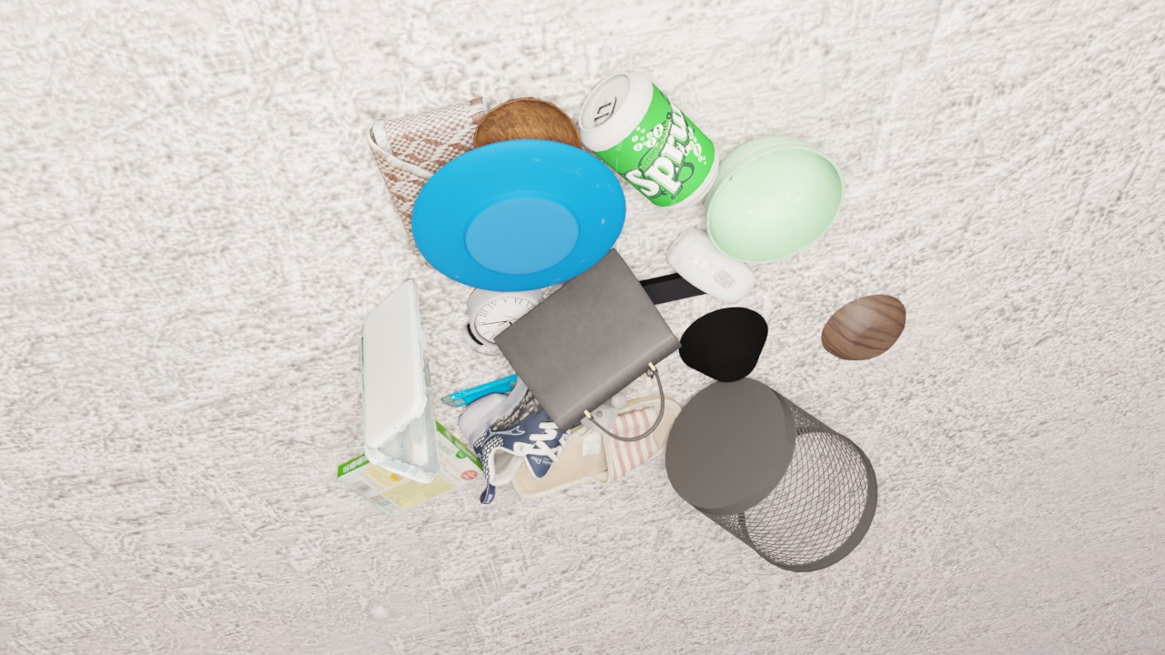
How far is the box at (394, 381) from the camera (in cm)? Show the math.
Opposite edges: (407, 280), (422, 482)
Actual size parallel to the image plane ≈ 23.0 cm
Size in pixels = √((422 − 407)² + (482 − 280)²) = 203 px
Focal length ≈ 840 px
Distance = focal length × actual size / size in pixels = 840 × 23.0 / 203 = 95.2 cm
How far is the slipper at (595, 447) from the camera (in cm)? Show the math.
Opposite edges: (518, 493), (680, 407)
Actual size parallel to the image plane ≈ 25.7 cm
Size in pixels = √((680 − 518)² + (493 − 407)²) = 183 px
Distance = focal length × actual size / size in pixels = 840 × 25.7 / 183 = 118.0 cm
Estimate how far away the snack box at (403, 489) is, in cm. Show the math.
Opposite edges: (358, 494), (469, 448)
Actual size parallel to the image plane ≈ 17.2 cm
Size in pixels = √((469 − 358)² + (494 − 448)²) = 120 px
Distance = focal length × actual size / size in pixels = 840 × 17.2 / 120 = 120.4 cm
